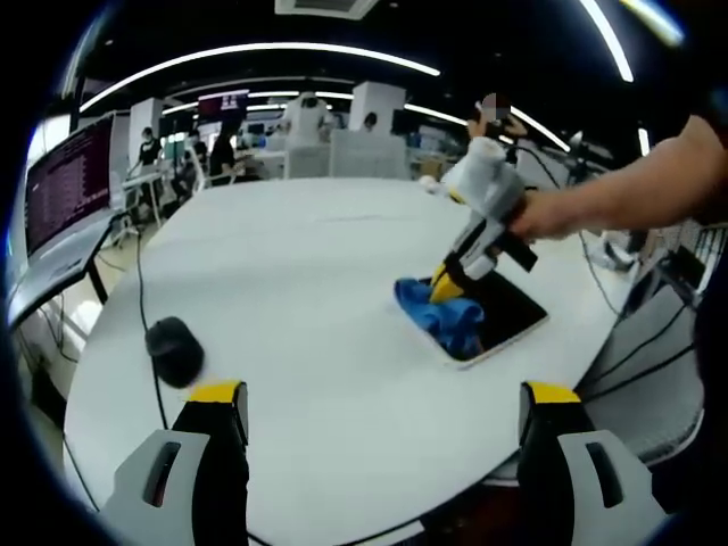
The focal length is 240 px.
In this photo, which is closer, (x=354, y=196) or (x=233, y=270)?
(x=233, y=270)

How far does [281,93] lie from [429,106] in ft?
10.66

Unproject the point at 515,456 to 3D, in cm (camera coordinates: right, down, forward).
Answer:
(12.6, 16.0, 14.6)

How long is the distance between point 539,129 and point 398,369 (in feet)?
20.03

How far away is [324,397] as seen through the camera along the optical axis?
19.4cm

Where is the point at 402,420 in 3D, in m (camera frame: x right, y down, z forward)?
(0.022, 0.122, 0.183)

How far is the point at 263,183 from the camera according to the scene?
36.47 inches

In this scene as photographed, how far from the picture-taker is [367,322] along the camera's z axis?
0.29m

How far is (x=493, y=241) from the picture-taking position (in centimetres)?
23.2

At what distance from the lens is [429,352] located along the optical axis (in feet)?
0.83

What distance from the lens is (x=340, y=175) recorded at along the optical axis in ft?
3.71

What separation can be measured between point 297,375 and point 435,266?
30.1 cm

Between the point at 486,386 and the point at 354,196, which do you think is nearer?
the point at 486,386

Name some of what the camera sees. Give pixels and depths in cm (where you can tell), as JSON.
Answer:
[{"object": "black mouse", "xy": [174, 347], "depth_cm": 16.9}, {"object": "flat mirror", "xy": [507, 315]}, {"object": "white table", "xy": [296, 261], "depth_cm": 38.7}, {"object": "blue cleaning cloth", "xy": [446, 315], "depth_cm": 27.2}]

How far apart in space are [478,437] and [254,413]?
0.650 ft

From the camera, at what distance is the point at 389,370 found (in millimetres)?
229

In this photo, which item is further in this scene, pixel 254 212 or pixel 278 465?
pixel 254 212

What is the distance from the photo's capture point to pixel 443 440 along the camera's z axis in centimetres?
16.6
